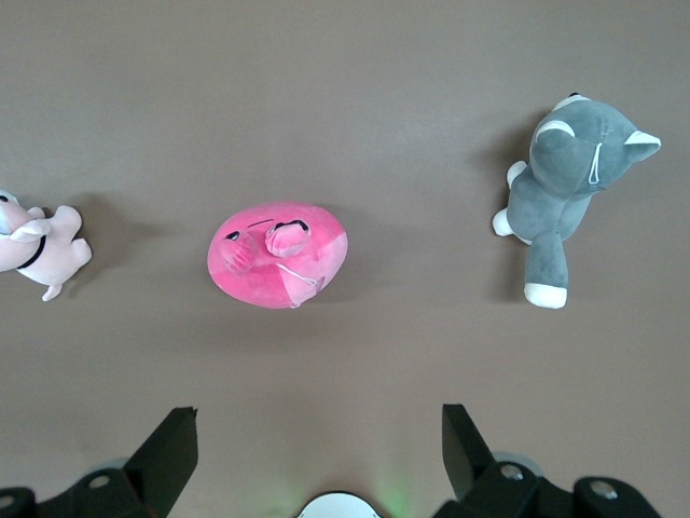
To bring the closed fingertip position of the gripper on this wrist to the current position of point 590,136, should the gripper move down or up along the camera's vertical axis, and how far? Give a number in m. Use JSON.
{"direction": "up", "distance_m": 0.200}

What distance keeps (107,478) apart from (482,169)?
0.609 meters

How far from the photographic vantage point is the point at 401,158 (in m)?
0.623

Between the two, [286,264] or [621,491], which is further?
[286,264]

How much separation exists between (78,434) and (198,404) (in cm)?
22.9

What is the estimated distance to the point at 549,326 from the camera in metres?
0.659

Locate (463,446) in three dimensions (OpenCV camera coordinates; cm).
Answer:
(3.4, 5.4, 12.1)

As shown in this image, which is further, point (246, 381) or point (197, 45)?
point (246, 381)

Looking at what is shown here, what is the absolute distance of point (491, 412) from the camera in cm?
68.9

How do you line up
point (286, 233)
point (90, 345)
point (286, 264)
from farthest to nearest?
1. point (90, 345)
2. point (286, 264)
3. point (286, 233)

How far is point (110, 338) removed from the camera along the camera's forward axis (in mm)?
691

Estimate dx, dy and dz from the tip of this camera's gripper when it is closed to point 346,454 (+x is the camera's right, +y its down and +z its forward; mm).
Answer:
(9, 273, 549)

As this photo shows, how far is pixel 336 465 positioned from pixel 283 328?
0.261 meters

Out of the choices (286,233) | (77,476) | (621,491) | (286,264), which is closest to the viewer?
(621,491)

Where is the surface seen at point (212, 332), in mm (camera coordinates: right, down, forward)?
(-221, 118, 683)

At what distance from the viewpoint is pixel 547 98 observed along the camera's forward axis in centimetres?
59.9

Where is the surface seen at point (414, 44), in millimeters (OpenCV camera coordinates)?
(96, -309, 594)

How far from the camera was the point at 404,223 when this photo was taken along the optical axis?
640 mm

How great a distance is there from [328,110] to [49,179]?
1.478ft

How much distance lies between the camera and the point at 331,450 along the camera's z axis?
0.712 meters

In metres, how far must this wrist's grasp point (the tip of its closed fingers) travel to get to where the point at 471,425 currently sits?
0.060

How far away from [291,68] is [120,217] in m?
0.352

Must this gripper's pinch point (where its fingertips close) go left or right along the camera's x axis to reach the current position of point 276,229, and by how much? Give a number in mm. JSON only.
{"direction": "left", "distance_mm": 69}

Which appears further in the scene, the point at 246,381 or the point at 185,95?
the point at 246,381

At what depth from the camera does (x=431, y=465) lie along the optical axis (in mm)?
710

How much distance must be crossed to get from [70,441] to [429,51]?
0.877 metres

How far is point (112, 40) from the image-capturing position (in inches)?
23.94
